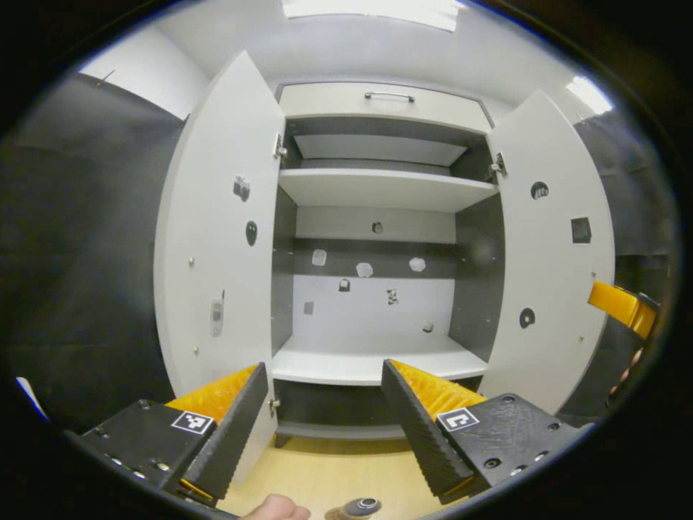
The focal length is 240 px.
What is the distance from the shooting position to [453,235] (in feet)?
2.121

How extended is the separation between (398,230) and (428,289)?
0.214 m

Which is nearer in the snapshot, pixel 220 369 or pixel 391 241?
pixel 220 369

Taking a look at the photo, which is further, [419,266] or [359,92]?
[419,266]

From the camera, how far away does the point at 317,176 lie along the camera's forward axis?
422 millimetres

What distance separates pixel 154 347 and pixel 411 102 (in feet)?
4.082

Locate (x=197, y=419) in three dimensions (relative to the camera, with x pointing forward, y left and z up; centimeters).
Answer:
(5.6, 5.8, -7.4)

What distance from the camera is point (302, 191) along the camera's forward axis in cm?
50.1

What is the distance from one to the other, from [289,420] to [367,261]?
52.1 cm

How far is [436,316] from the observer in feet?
2.110

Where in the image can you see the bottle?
(359, 507)

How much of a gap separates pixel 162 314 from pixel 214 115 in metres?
0.223

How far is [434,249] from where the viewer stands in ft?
2.117

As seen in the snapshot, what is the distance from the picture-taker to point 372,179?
1.416 ft

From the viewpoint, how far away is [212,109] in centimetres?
15.8

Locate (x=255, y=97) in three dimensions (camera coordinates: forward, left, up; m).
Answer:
(0.246, 0.130, 0.282)

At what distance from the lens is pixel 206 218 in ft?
0.623

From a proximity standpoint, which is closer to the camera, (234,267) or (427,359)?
(234,267)
